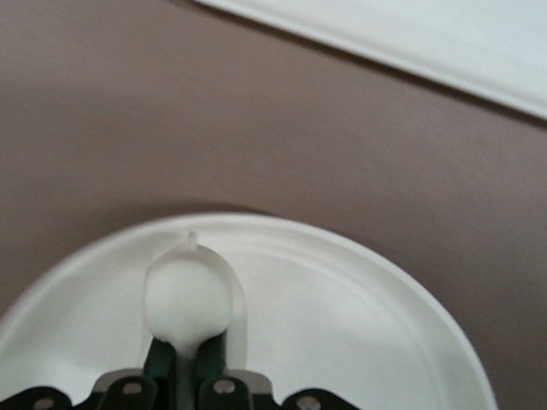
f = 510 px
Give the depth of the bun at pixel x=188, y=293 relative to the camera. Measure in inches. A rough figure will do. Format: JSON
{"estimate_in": 6}

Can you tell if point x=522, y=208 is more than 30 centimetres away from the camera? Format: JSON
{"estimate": false}

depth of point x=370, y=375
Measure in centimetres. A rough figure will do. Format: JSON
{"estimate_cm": 21}

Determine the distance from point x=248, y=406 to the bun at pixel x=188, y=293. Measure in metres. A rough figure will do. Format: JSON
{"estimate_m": 0.05}

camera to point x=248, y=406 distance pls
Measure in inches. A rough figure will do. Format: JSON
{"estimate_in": 4}

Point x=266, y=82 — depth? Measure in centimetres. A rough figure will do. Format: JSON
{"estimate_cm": 19}

